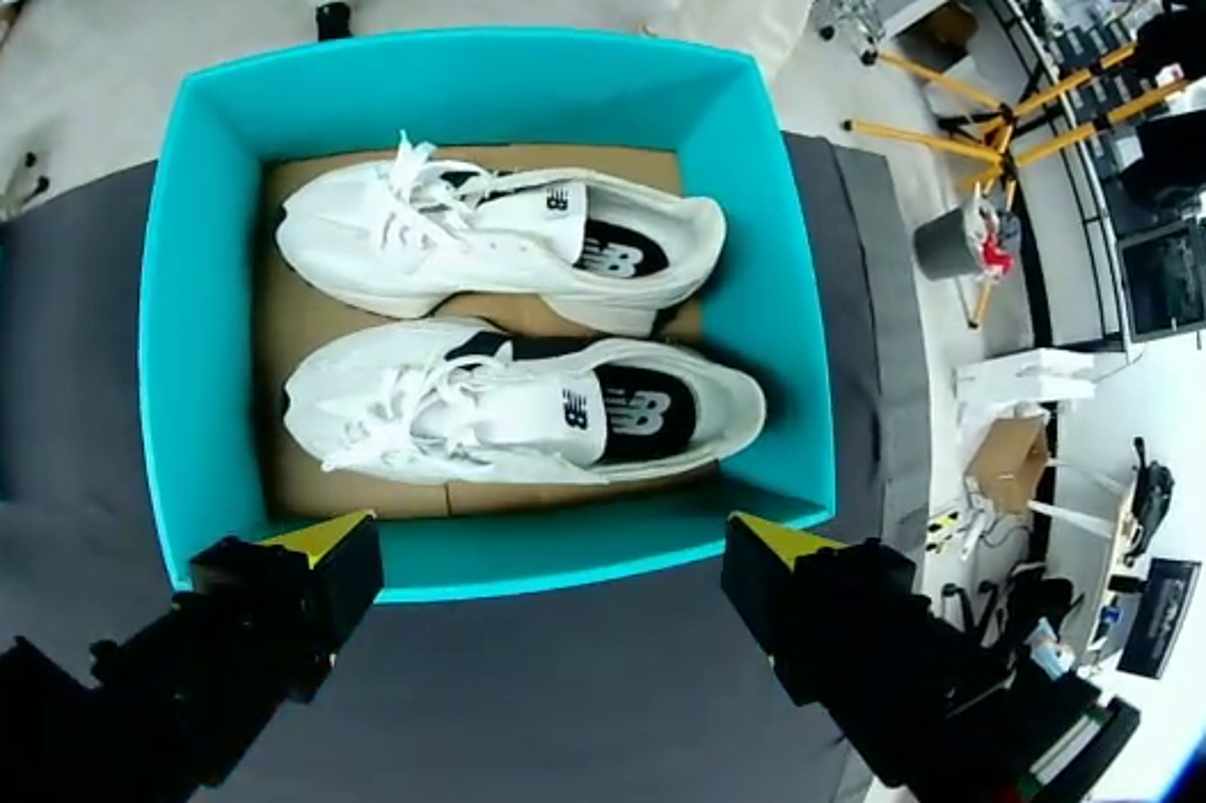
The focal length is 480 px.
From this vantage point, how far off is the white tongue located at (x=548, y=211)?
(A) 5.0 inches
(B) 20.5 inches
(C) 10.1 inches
(C)
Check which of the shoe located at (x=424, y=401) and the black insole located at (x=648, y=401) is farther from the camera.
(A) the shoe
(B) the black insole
(B)
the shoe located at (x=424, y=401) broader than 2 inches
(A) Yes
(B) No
(A)
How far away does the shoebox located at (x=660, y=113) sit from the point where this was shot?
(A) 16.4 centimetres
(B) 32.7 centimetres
(B)
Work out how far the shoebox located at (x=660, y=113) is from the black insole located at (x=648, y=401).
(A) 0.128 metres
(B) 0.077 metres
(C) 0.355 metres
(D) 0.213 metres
(D)
